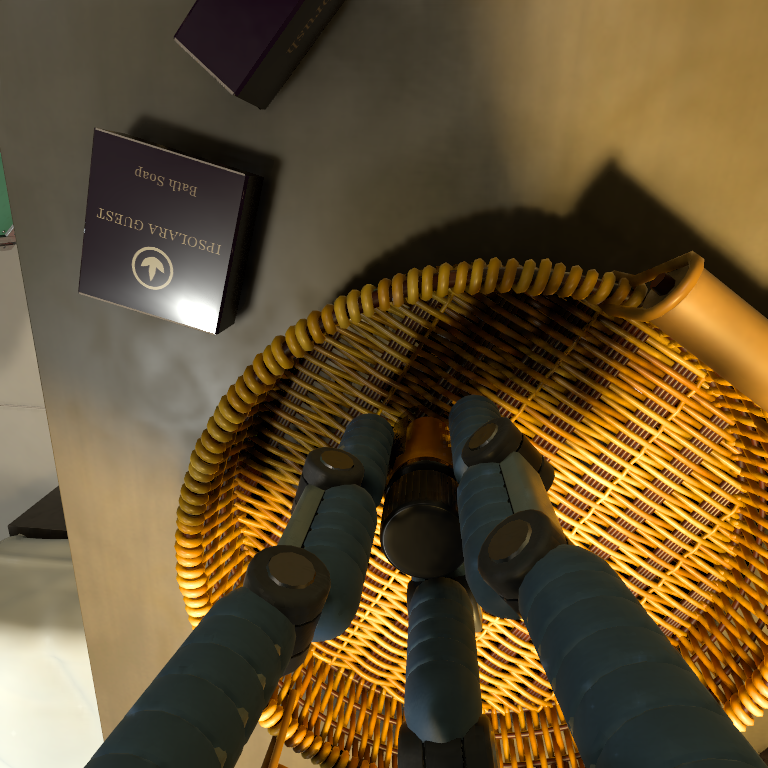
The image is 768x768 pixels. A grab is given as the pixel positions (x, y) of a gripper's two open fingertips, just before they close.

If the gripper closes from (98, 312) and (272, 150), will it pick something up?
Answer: Yes

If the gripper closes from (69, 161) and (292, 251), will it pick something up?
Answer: Yes

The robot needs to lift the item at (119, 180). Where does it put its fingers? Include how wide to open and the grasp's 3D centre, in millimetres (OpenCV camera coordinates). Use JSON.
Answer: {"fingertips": [[65, 255], [294, 216]], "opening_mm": 80, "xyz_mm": [-68, -49, 181]}

